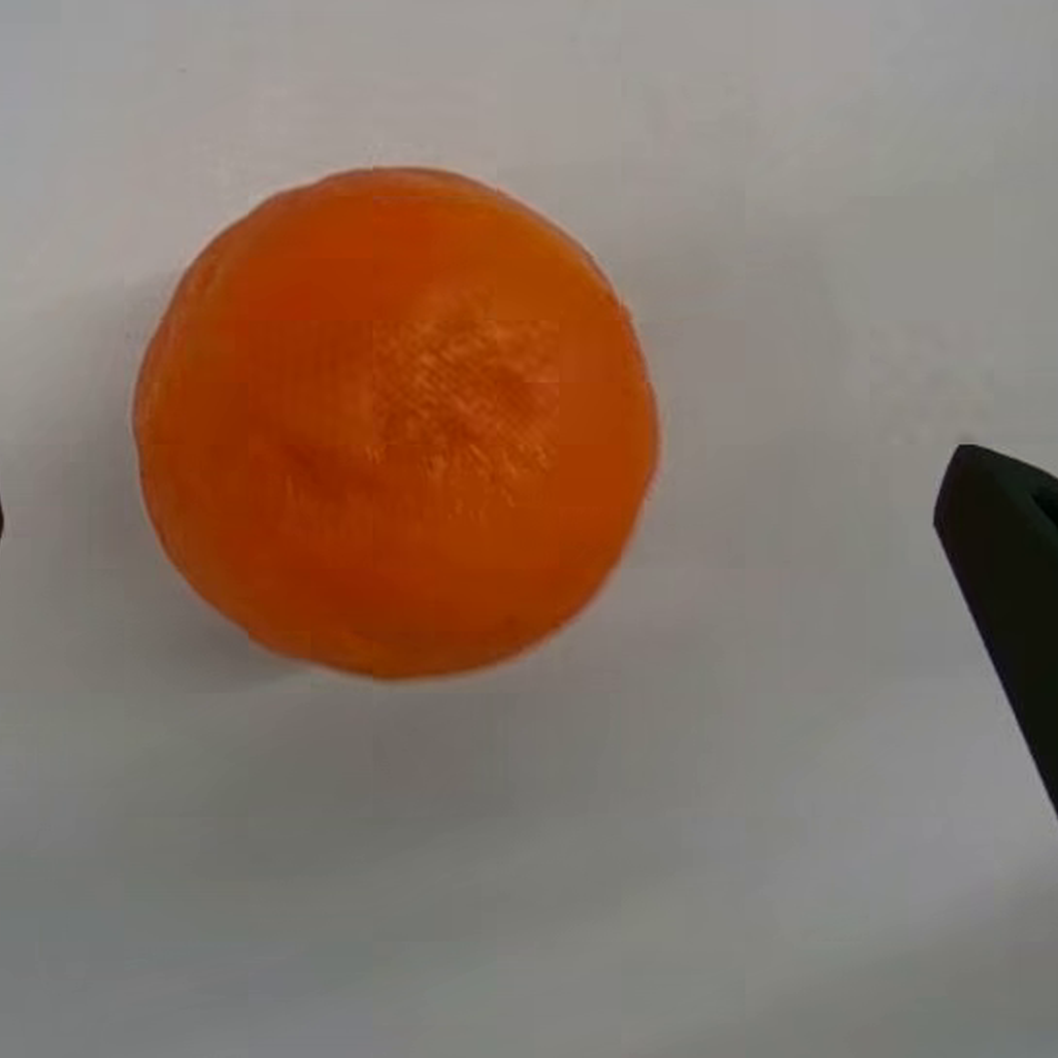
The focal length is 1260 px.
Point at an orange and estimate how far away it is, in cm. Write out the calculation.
Position in the image: (395, 408)
Endpoints: (291, 656), (502, 193)
Size in the image = √((502 − 291)² + (656 − 193)²) = 509 px
Actual size ≈ 6.5 cm
Distance from the camera = focal length × actual size / size in the image = 1260 × 6.5 / 509 = 16.1 cm
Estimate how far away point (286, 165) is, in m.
0.211
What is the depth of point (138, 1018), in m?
0.235
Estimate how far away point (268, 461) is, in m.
0.149
